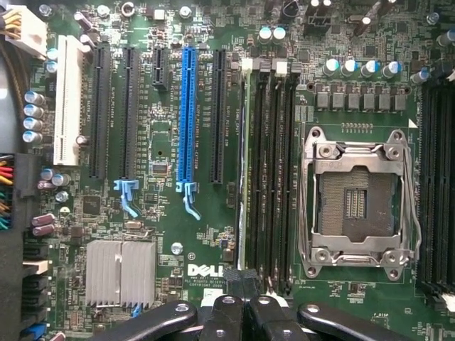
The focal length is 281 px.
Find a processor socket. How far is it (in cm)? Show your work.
Pixel: (356, 202)
Endpoints: (356, 266), (359, 143)
Apparent span = √((359 − 356)² + (266 − 143)²) = 123 px
Physical span ≈ 8.3 cm
Depth = focal length × physical span / apparent span = 281 × 8.3 / 123 = 19.0 cm
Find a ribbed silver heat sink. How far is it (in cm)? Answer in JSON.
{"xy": [119, 273], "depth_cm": 18.7}
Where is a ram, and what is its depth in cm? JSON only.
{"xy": [247, 171], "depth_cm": 18.8}
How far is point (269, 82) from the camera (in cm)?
18.7
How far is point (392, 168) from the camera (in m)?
0.18
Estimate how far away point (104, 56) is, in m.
0.19
